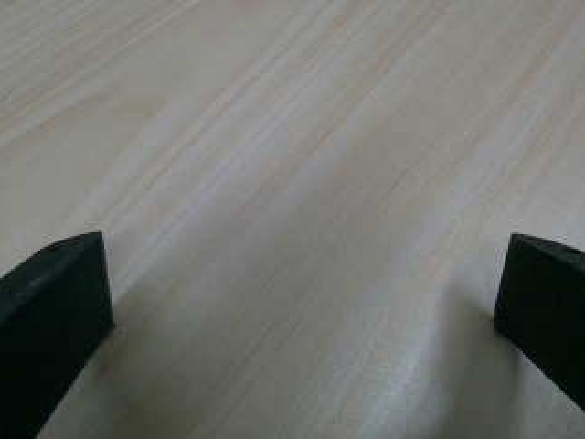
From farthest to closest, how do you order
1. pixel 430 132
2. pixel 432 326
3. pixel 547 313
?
pixel 430 132 > pixel 432 326 > pixel 547 313

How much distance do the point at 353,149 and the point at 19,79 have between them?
0.113 m

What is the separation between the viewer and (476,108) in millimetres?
131

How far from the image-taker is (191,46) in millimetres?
137

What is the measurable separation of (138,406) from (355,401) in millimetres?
48

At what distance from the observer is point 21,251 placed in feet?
0.324

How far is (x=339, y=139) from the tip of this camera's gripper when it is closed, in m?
0.034

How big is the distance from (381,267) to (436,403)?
0.033m

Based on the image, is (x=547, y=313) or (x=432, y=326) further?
(x=432, y=326)

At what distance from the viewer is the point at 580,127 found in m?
0.130

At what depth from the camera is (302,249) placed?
10.5 centimetres

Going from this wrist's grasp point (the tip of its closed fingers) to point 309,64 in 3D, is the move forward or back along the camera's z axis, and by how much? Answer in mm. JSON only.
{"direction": "forward", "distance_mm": 23}

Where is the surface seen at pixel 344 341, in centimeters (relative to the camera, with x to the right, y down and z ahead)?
(1.2, 2.9, 9.5)

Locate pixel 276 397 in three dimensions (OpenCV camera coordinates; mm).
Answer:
(-4, 40, 88)

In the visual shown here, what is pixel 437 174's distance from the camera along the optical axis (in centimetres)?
11.8

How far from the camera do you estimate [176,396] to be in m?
0.086

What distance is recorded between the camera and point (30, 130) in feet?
0.382

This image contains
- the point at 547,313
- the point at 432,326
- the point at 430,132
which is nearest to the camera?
the point at 547,313

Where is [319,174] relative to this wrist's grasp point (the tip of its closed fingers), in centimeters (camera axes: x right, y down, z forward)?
(0.5, -1.9, 0.3)

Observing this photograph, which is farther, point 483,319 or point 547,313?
point 483,319

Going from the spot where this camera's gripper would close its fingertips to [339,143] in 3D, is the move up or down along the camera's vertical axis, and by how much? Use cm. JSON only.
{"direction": "up", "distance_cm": 2.9}

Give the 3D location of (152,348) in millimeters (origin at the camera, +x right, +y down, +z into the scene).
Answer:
(-33, 30, 91)

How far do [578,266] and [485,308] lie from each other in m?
0.036

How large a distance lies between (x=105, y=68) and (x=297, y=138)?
0.232 feet

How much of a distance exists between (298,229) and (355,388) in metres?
0.041

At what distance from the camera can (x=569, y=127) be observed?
0.130 m

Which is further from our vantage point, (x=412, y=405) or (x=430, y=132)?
(x=430, y=132)
